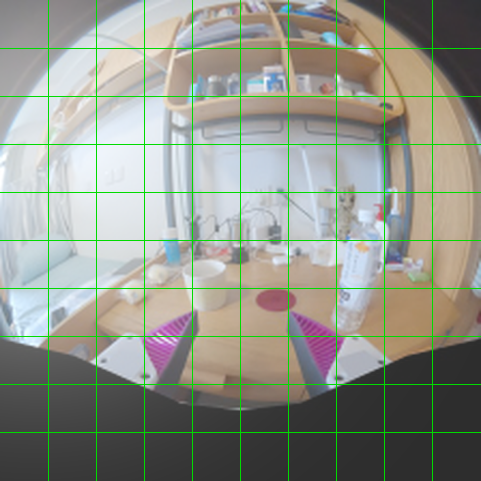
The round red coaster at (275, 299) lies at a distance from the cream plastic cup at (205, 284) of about 159mm.
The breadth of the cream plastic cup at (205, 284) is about 81mm.
